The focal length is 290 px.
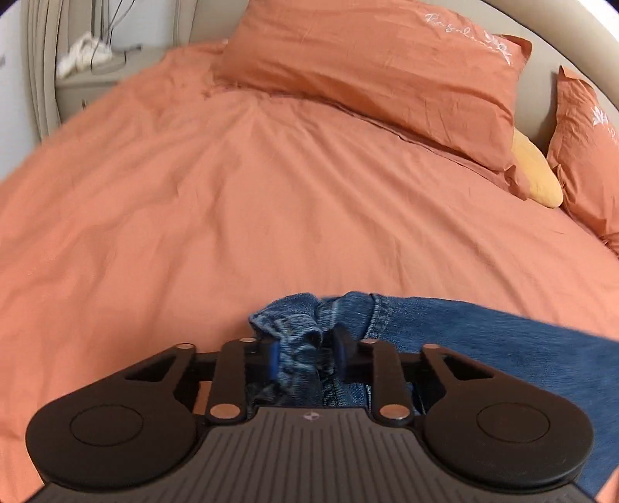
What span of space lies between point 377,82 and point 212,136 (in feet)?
1.186

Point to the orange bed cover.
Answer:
(252,201)

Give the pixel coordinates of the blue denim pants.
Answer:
(483, 348)

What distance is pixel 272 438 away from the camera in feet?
0.181

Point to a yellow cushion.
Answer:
[537,178]

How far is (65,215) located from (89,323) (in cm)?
16.8

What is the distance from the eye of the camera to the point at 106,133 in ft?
1.228

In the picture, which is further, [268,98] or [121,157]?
[268,98]

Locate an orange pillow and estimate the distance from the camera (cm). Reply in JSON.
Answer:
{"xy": [378, 65], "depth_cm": 50.3}

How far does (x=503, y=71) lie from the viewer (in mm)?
504

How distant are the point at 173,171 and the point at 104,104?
32.4cm

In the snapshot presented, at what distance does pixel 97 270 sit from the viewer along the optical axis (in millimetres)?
261

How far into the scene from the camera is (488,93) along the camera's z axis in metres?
0.515

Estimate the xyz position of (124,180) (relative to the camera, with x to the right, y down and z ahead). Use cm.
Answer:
(-26.2, -12.3, 33.2)

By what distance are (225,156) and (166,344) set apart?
0.953ft

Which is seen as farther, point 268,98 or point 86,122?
point 268,98

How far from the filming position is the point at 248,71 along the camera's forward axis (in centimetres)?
52.8

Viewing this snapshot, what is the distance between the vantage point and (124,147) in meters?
0.366

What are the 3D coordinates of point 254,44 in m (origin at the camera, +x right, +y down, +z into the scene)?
(-0.131, -0.498, 0.499)

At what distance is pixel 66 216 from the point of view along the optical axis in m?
0.278

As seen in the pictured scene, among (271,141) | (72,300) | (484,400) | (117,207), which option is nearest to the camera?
(484,400)
